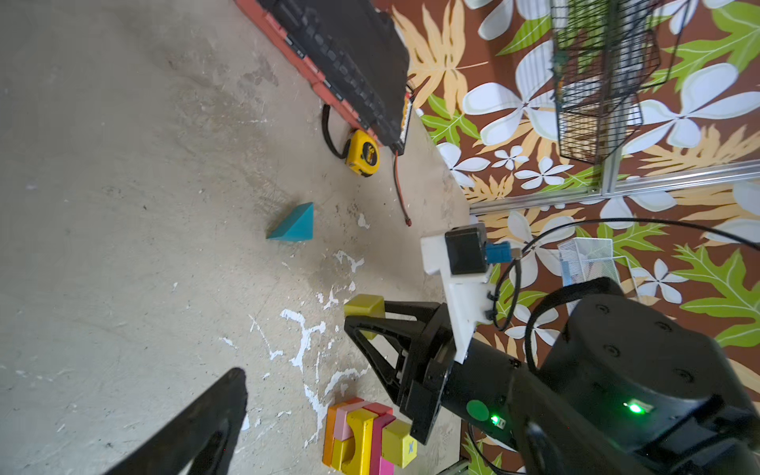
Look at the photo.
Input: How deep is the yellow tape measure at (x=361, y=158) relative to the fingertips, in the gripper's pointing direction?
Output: The yellow tape measure at (x=361, y=158) is 33.9 centimeters ahead.
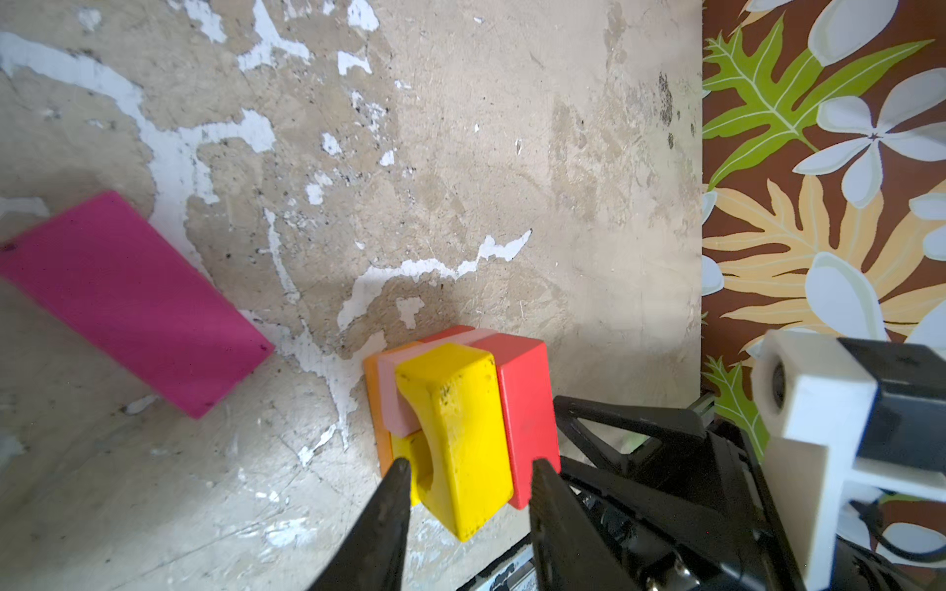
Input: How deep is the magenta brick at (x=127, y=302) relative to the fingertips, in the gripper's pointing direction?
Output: The magenta brick at (x=127, y=302) is 2.1 centimeters ahead.
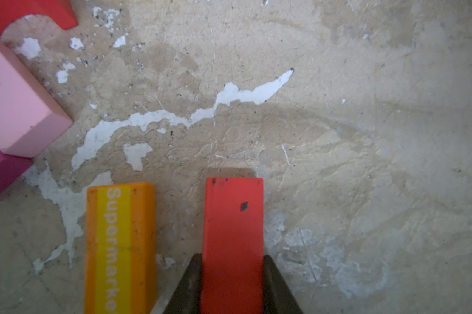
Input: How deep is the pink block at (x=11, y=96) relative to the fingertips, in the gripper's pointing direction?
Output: The pink block at (x=11, y=96) is 3.8 centimeters ahead.
